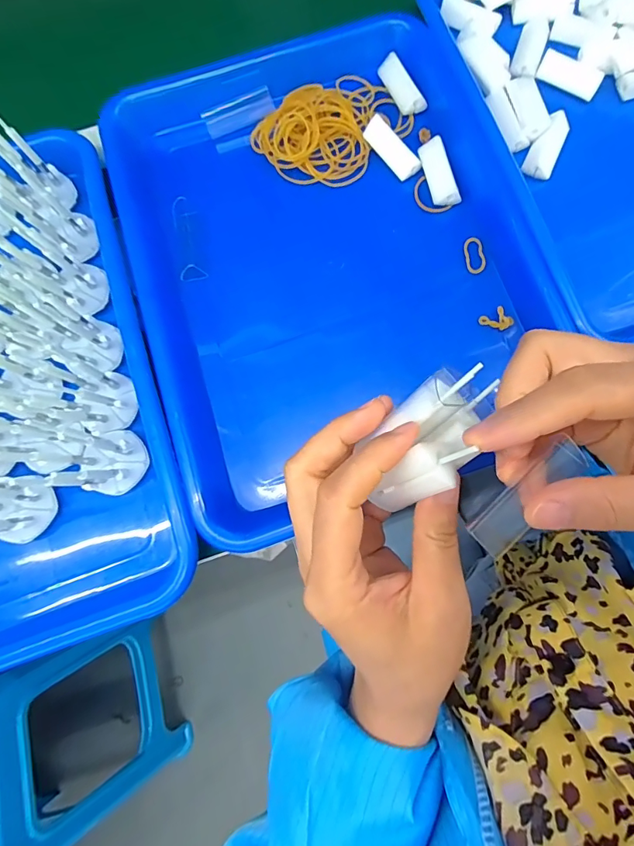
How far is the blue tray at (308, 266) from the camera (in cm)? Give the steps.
Endpoints: (150, 83), (285, 539)
True size: about 32.3 cm
Apparent size = sqrt((285 - 150)^2 + (539 - 83)^2) = 476 px
Focal length: about 440 px
Depth = focal length * true size / apparent size = 440 * 32.3 / 476 = 29.9 cm
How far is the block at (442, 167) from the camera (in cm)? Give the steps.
Endpoints: (429, 139), (451, 206)
True size: about 5.0 cm
Apparent size = sqrt((451 - 429)^2 + (206 - 139)^2) = 71 px
Depth = focal length * true size / apparent size = 440 * 5.0 / 71 = 31.0 cm
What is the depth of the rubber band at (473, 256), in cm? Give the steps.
Endpoints: (470, 237), (478, 275)
True size: about 2.7 cm
Apparent size = sqrt((478 - 470)^2 + (275 - 237)^2) = 39 px
Depth = focal length * true size / apparent size = 440 * 2.7 / 39 = 30.5 cm
